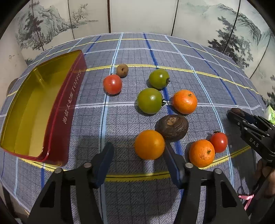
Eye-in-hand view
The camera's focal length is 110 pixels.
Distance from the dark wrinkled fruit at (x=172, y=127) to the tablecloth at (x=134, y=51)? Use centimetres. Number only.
25.3
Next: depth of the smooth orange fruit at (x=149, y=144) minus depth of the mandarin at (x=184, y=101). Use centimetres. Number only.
-4.0
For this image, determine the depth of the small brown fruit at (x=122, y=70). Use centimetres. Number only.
18.6
